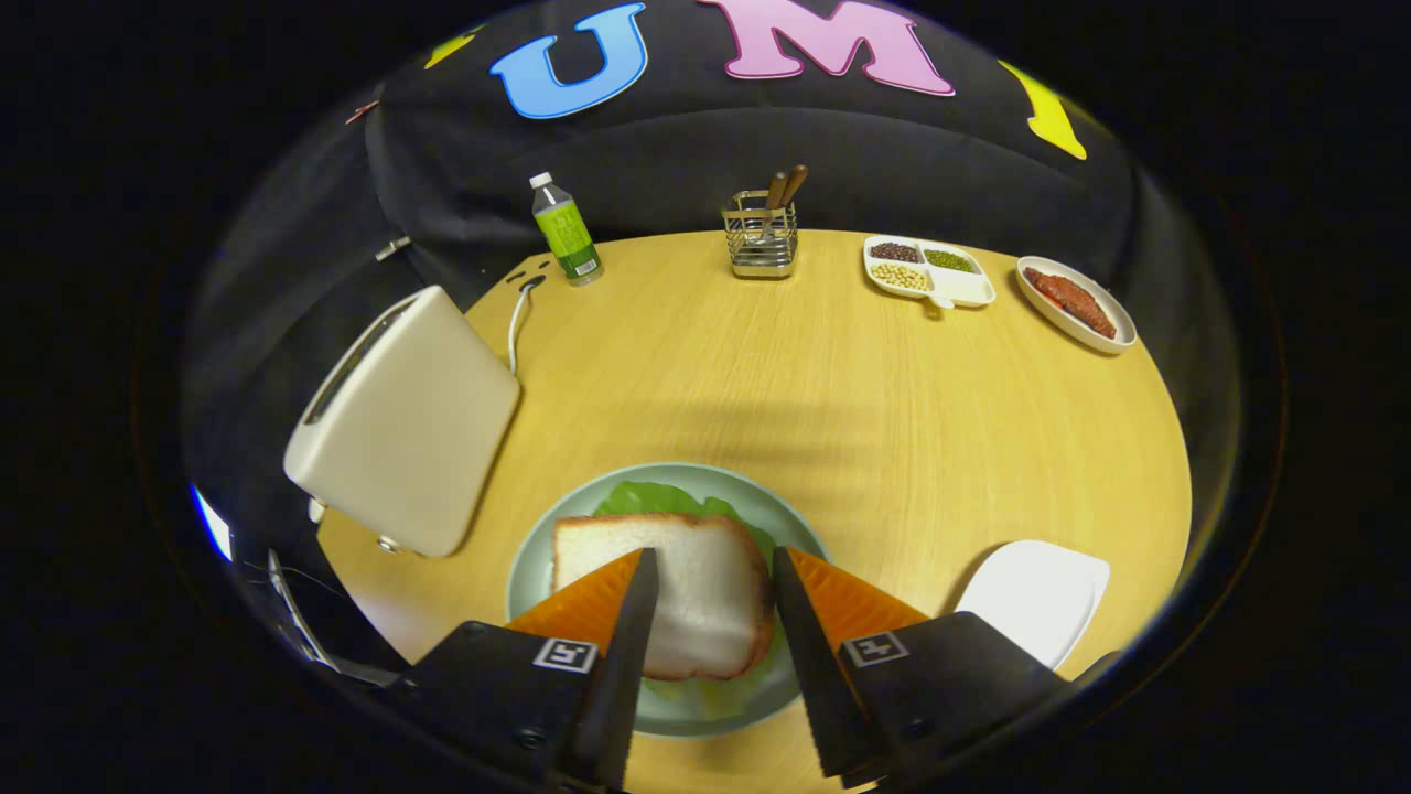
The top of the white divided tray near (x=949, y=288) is 0.9 inches above the table.
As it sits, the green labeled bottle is 7.5 inches tall.
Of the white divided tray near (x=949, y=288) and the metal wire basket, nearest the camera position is the white divided tray.
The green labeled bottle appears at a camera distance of 15.8 inches.
